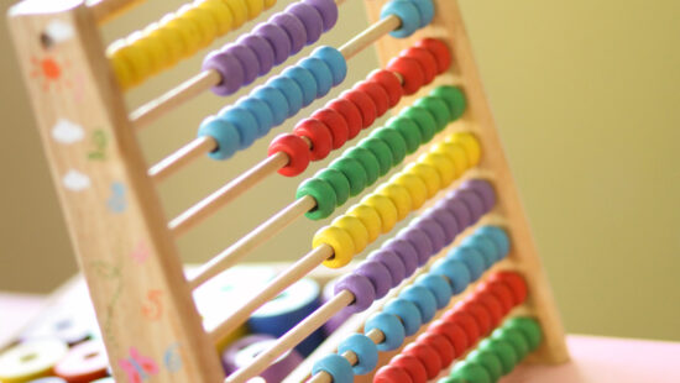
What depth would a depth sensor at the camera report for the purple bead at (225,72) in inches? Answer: 21.0 in
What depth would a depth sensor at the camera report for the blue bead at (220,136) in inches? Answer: 20.8 in
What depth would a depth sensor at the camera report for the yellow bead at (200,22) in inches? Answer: 20.7 in
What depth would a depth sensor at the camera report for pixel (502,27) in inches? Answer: 33.3 in
